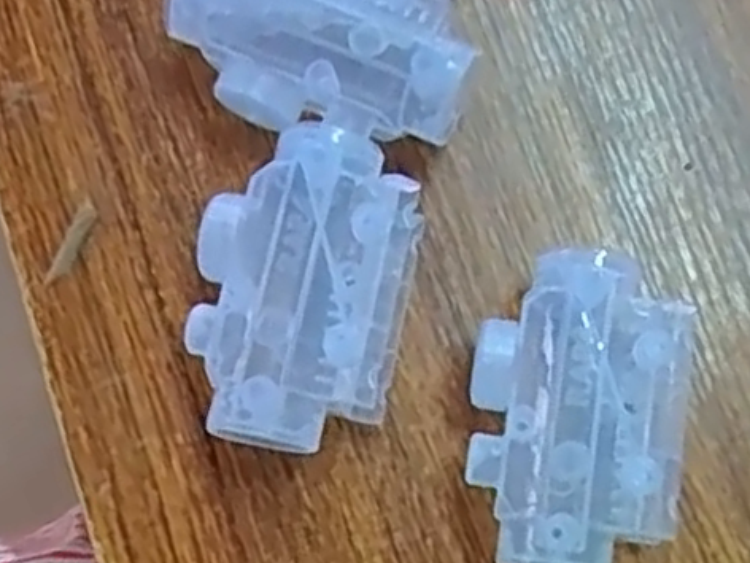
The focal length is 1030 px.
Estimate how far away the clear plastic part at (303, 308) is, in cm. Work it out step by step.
Edges: (329, 125), (268, 451)
Actual size ≈ 7.4 cm
Size in pixels = √((329 - 268)² + (451 - 125)²) = 332 px
Distance from the camera = focal length × actual size / size in pixels = 1030 × 7.4 / 332 = 23.0 cm
